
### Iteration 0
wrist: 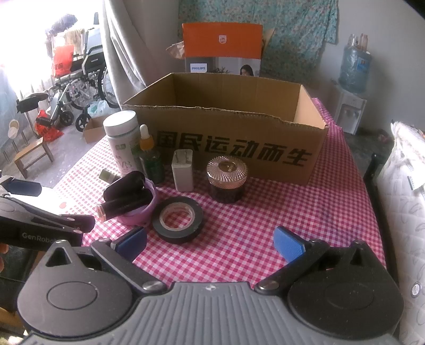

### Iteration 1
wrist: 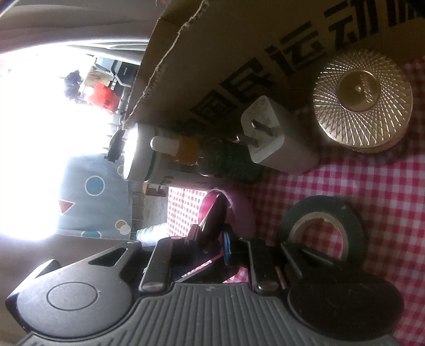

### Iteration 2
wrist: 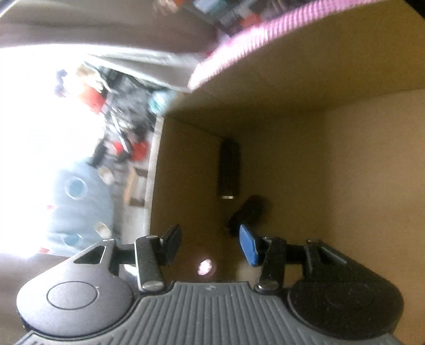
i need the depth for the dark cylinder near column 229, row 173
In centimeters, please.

From the viewpoint of this photo, the dark cylinder near column 229, row 173 is 25.5 centimeters away.

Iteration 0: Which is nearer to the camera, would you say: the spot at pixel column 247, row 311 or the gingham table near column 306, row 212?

The nearer to the camera, of the spot at pixel column 247, row 311 and the gingham table near column 306, row 212, is the spot at pixel column 247, row 311.

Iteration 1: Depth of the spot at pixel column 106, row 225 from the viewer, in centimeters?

Along the camera's viewing axis, the spot at pixel column 106, row 225 is 178.7 centimeters out.

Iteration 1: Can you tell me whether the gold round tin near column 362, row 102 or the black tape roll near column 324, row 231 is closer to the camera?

Out of the gold round tin near column 362, row 102 and the black tape roll near column 324, row 231, closest to the camera is the gold round tin.

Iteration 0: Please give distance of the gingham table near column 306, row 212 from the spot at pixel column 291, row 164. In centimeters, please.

A straight line from the gingham table near column 306, row 212 to the spot at pixel column 291, row 164 would be 7.3 centimeters long.

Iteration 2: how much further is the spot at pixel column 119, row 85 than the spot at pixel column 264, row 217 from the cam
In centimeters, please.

Depth-wise, the spot at pixel column 119, row 85 exceeds the spot at pixel column 264, row 217 by 103.2 centimeters.

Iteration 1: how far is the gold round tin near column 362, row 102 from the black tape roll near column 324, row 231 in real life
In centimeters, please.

The black tape roll near column 324, row 231 and the gold round tin near column 362, row 102 are 8.5 centimeters apart.

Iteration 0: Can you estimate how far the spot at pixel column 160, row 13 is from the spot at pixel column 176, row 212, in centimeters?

The distance separating the spot at pixel column 176, row 212 and the spot at pixel column 160, row 13 is roughly 150.8 centimeters.

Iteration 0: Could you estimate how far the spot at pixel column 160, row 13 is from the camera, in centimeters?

The z-distance from the camera to the spot at pixel column 160, row 13 is 103.3 centimeters.

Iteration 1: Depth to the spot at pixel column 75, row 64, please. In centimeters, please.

The camera sees the spot at pixel column 75, row 64 at a depth of 164.6 centimeters.

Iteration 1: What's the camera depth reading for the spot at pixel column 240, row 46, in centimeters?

By my estimate, the spot at pixel column 240, row 46 is 8.5 centimeters from the camera.

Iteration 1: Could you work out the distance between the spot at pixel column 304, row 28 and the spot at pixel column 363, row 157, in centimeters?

Between the spot at pixel column 304, row 28 and the spot at pixel column 363, row 157, the distance is 8.3 centimeters.

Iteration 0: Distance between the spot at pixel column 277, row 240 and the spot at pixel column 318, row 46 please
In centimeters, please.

Going straight from the spot at pixel column 277, row 240 to the spot at pixel column 318, row 46 covers 169.9 centimeters.

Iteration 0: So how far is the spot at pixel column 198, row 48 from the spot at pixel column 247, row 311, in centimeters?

From the spot at pixel column 198, row 48 to the spot at pixel column 247, row 311 it is 112.9 centimeters.

